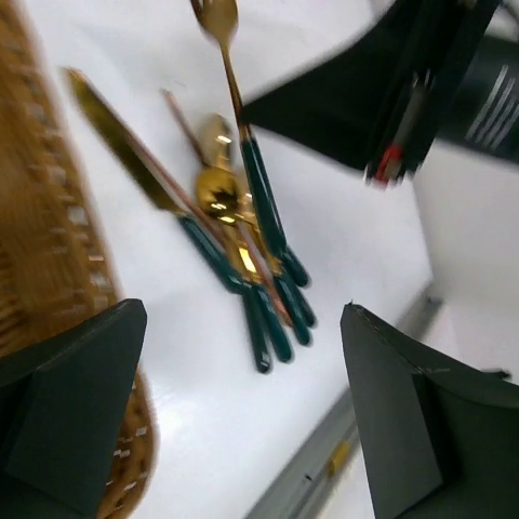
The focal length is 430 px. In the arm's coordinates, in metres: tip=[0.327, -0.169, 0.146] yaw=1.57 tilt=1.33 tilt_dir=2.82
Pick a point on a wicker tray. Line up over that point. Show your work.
Wicker tray: at (10, 269)
Spot straight below the gripper: (55, 336)
Offset right in the picture ≈ -0.032 m
Offset up in the picture ≈ 0.029 m
Picture right, in the arm's axes = (cos(yaw), sin(yaw)) = (cos(1.57), sin(1.57)) = (0.001, 1.000)
Picture up, in the arm's axes = (-sin(yaw), cos(yaw)) = (-1.000, 0.001)
Move = offset right * picture right + offset up * picture up = -0.032 * (0.001, 1.000) + 0.029 * (-1.000, 0.001) = (-0.029, -0.032) m
Target = tip + move = (0.327, -0.169) + (-0.029, -0.032) = (0.298, -0.201) m
Length of the move = sqrt((-0.029)^2 + (-0.032)^2) = 0.043 m
Lined up to begin with (within 0.02 m)? 0.043 >= 0.02, so no
